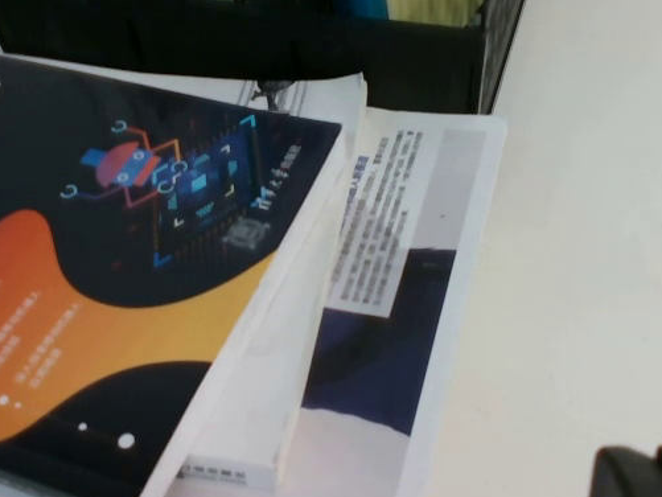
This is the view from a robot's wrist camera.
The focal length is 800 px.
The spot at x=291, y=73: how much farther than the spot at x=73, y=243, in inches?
3.2
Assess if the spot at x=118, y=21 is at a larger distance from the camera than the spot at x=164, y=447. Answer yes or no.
Yes.
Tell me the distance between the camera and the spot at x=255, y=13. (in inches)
13.9
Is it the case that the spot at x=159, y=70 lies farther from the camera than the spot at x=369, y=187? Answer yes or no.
Yes.
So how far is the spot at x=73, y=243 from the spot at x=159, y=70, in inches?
5.4
